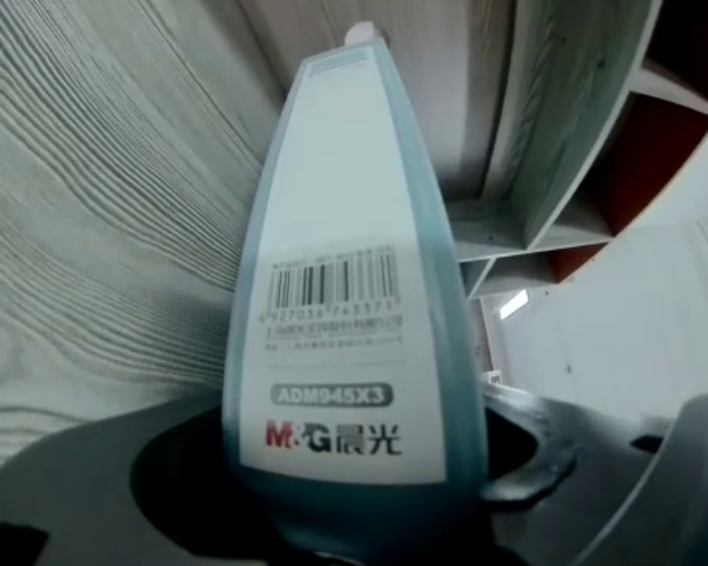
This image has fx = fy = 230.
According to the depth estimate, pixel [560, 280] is 52.7 centimetres from the camera.
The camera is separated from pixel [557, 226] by 35.6 centimetres.
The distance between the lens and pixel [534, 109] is 22.1 centimetres.
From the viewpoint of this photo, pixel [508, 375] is 391.9 centimetres away.
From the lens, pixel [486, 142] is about 29.7 centimetres away.
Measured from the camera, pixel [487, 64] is 19.1 centimetres away.
